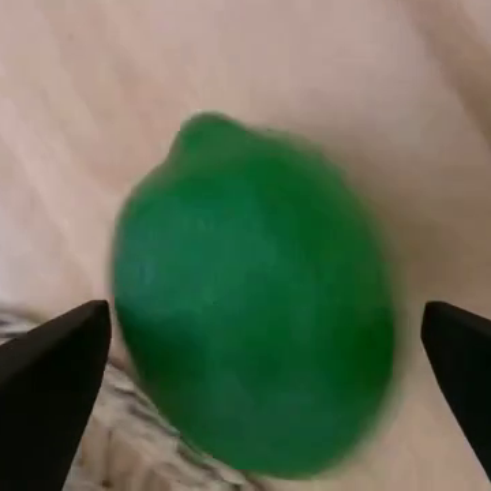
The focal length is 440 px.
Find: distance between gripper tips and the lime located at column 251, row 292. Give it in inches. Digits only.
1.0
